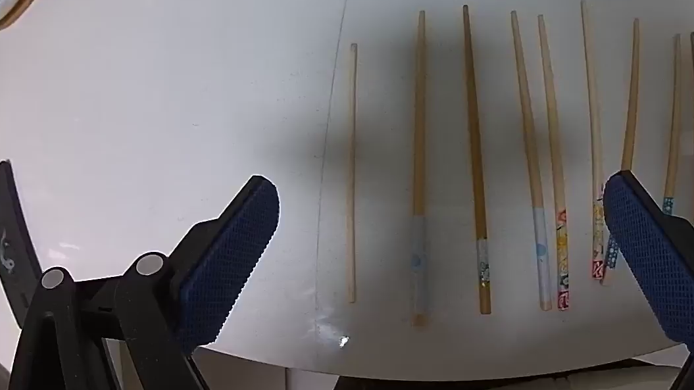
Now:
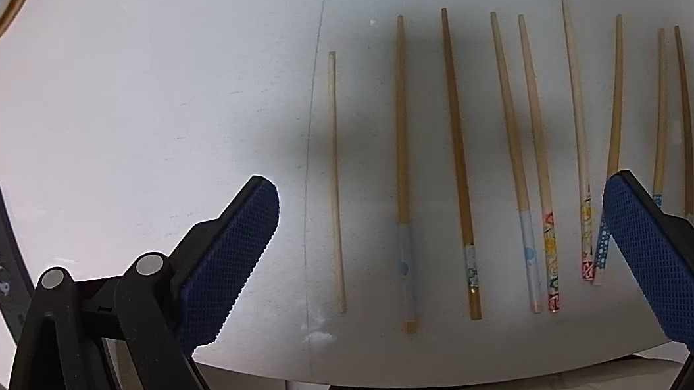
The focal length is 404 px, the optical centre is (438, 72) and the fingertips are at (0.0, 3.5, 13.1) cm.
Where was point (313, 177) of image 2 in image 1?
[329, 167]
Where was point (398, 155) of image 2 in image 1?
[416, 148]
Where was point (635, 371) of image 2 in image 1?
[643, 378]
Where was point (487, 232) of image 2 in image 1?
[500, 227]
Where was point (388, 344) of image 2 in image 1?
[397, 335]
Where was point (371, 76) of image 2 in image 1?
[391, 71]
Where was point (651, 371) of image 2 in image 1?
[659, 378]
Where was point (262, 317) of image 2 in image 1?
[271, 305]
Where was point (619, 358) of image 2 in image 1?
[625, 360]
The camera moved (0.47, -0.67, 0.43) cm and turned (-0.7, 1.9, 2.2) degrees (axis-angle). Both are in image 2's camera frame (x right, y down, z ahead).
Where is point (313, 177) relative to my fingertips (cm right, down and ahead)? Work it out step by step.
In image 1: (329, 167)
Lens distortion: too large to triangulate
Depth by eye: about 26.8 cm
Right of the camera: about -8.8 cm
Down from the camera: about 7.4 cm
From the fingertips = (right, down, depth) - fingertips = (-8.8, 7.4, 26.8) - (0.0, 3.5, 13.1) = (-8.8, 3.9, 13.7) cm
If I closed now, would that point be between the fingertips? no
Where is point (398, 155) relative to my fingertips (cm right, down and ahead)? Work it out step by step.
In image 1: (416, 148)
Lens distortion: small
Corrected for the turn = (416, 148) rotated by (0.7, -1.9, -2.2) degrees = (405, 144)
Parallax in y = 144 - 155 = -11 px
Pixels from centre = 144 - 72 = 72 px
Depth = (focal length * move down - pixels from centre * move ahead) / parallax = (404 * (-0.67) - 72 * 0.43) / (-11) = (-270.68 - 30.96) / (-11) = -301.64 / (-11) = 27.4 cm
Right of the camera = (x - centre x) * depth / focal length = (398 - 438) * 27.4 / 404 = -2.7 cm
Down from the camera = (y - centre y) * depth / focal length = (155 - 72) * 27.4 / 404 = 5.6 cm
From the fingertips = (right, down, depth) - fingertips = (-2.7, 5.6, 27.4) - (0.0, 3.5, 13.1) = (-2.7, 2.1, 14.3) cm
If I closed now, would that point be between the fingertips? no
